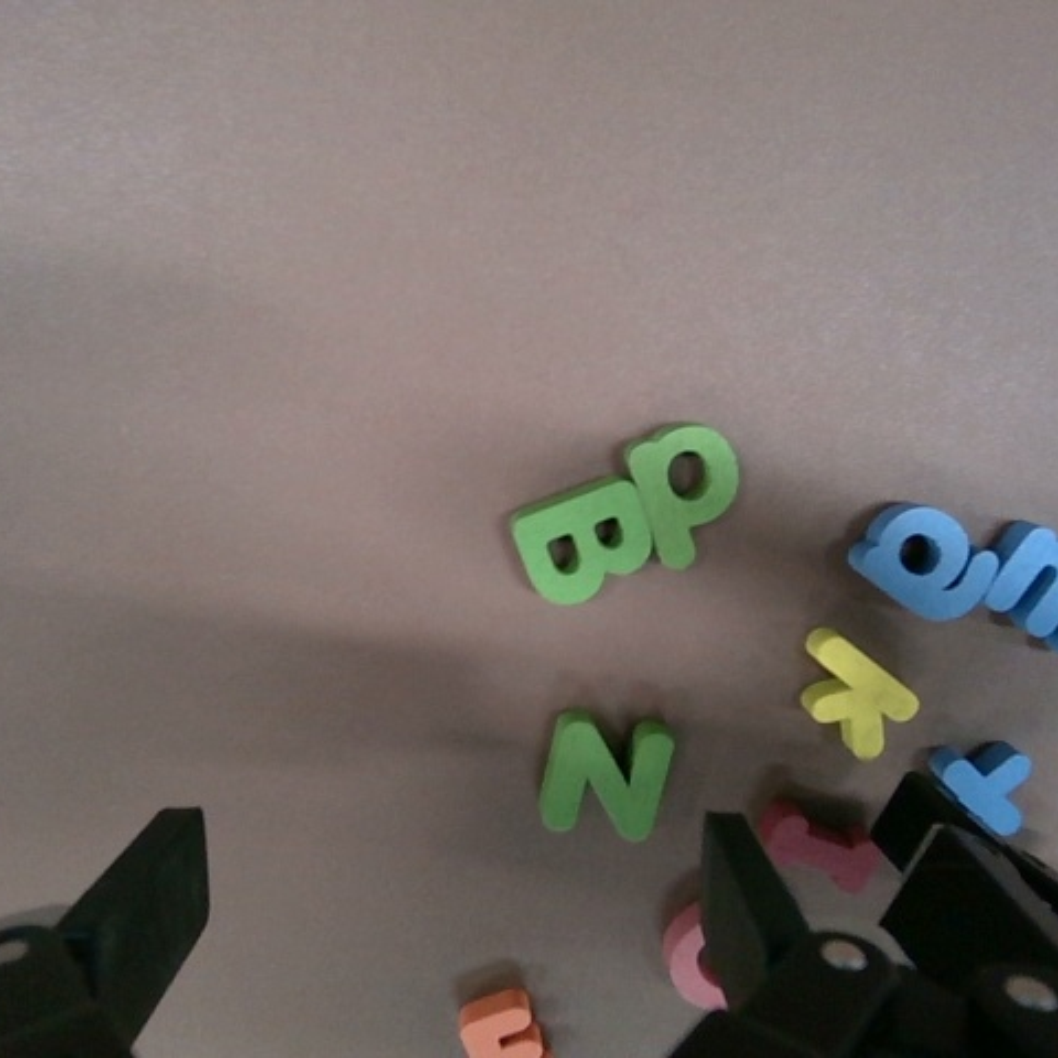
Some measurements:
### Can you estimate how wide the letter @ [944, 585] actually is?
2.3 centimetres

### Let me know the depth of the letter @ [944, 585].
21.2 centimetres

